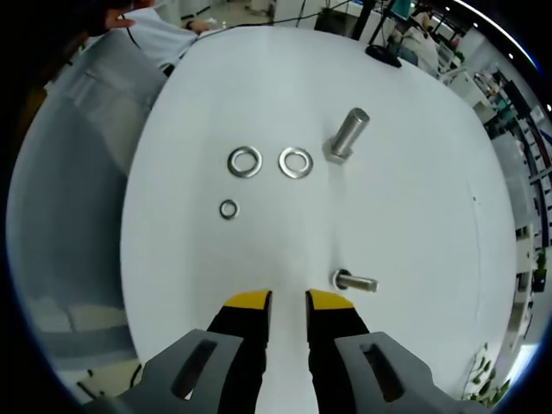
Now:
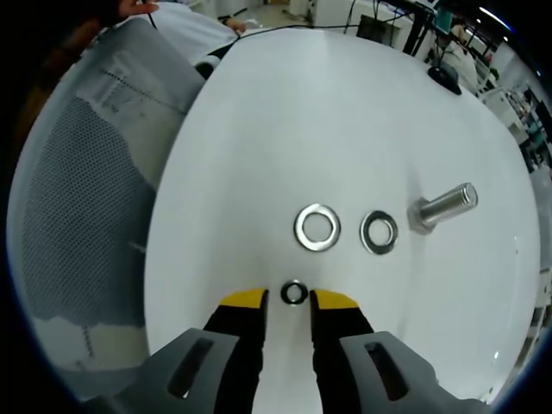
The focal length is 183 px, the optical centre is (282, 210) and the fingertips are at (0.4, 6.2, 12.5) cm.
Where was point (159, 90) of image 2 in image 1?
[131, 90]
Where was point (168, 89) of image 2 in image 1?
[138, 88]
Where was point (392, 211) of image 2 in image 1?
[307, 148]
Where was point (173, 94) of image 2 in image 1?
[142, 92]
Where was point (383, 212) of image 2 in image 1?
[298, 148]
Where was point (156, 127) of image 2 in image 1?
[127, 120]
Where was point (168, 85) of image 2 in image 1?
[138, 85]
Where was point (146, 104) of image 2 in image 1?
[120, 102]
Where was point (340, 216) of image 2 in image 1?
[262, 154]
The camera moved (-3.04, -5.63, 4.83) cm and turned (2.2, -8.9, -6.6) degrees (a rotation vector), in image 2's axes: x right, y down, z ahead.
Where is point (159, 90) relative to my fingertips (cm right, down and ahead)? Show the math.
Match in image 1: (131, 90)
Lens distortion: too large to triangulate
Estimated depth ≈ 15.0 cm
Right of the camera ≈ -15.1 cm
Down from the camera ≈ -14.7 cm
Offset = (right, down, depth) - fingertips = (-15.1, -14.7, 15.0) - (0.4, 6.2, 12.5) = (-15.5, -20.9, 2.5) cm
Would closing now pinch that exact spot? no
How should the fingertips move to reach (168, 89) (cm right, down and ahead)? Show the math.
Match in image 1: (138, 88)
Lens distortion: too large to triangulate
Estimated depth ≈ 16.0 cm
Right of the camera ≈ -14.5 cm
Down from the camera ≈ -15.4 cm
Offset = (right, down, depth) - fingertips = (-14.5, -15.4, 16.0) - (0.4, 6.2, 12.5) = (-14.9, -21.6, 3.5) cm
Would closing now pinch that exact spot? no
